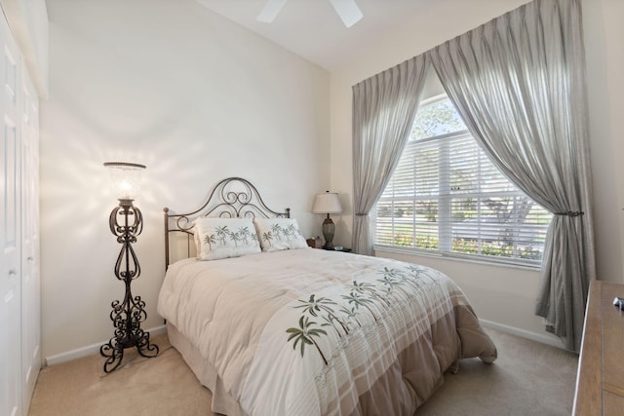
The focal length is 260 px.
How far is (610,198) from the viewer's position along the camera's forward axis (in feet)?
6.58

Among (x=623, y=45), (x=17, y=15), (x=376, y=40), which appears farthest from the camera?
(x=376, y=40)

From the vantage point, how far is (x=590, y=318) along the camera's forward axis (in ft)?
3.17

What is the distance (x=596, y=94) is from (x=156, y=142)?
3.76m

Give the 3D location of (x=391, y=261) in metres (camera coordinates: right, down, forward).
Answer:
(0.64, 0.43, 2.10)

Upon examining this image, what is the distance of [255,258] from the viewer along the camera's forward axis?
2316mm

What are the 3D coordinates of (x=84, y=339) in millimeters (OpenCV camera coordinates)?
(-1855, 1073, 2125)

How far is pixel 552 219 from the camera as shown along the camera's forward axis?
2.20 metres

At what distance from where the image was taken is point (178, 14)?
2678mm

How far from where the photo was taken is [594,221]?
2072 millimetres

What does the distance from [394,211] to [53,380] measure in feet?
11.5

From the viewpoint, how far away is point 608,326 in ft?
2.95

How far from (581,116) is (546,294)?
1459 millimetres

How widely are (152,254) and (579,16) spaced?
4.13 metres

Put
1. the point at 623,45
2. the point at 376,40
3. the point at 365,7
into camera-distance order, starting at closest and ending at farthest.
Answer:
the point at 623,45, the point at 365,7, the point at 376,40

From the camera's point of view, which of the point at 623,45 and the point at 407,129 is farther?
the point at 407,129

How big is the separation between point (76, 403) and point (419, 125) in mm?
3895

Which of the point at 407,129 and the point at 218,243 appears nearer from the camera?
the point at 218,243

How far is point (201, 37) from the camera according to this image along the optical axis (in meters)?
2.83

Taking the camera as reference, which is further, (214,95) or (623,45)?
(214,95)

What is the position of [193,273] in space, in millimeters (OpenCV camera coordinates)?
(-897, 495, 1975)

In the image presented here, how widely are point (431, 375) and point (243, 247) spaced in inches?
69.7

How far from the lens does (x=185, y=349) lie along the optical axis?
1.98 m
